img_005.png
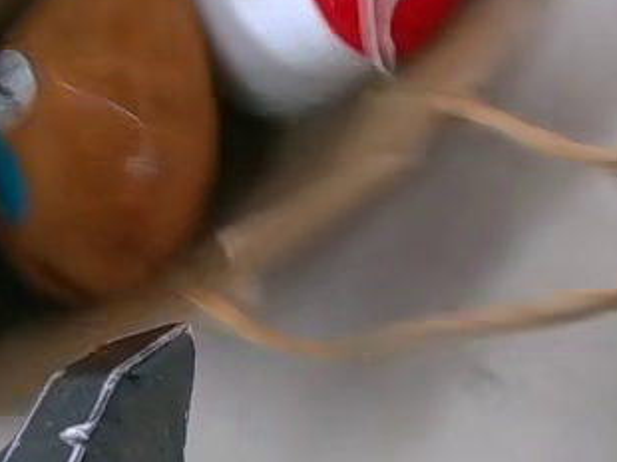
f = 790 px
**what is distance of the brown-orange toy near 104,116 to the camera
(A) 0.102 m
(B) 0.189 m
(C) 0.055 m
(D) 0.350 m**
B

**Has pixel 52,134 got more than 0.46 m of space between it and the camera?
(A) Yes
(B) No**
B

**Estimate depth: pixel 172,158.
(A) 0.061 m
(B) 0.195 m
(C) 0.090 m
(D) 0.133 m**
B

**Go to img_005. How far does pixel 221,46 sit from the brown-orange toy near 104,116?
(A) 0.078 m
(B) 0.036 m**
B

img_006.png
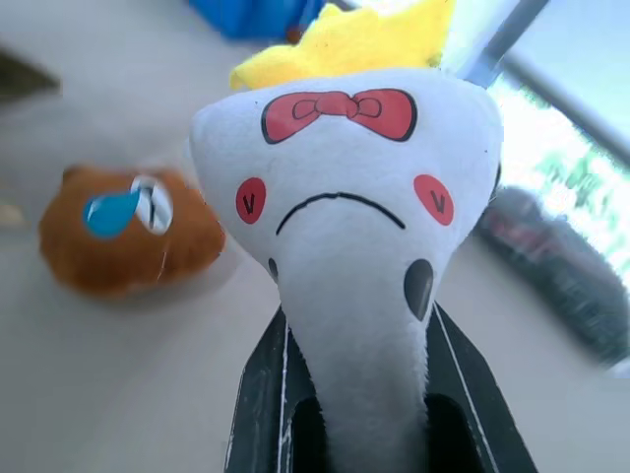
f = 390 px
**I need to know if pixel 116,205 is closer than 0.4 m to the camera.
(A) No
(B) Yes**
B

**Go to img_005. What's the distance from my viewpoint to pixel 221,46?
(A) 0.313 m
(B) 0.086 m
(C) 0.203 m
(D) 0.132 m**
C

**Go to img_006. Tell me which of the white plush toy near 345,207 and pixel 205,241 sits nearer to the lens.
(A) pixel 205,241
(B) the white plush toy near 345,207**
B

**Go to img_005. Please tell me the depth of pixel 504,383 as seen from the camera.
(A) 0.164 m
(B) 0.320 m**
A

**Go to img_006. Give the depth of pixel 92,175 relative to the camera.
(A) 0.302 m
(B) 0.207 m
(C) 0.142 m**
B

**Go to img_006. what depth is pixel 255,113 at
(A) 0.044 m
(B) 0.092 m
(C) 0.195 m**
B

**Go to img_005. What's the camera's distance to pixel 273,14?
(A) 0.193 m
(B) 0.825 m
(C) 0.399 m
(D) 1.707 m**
A

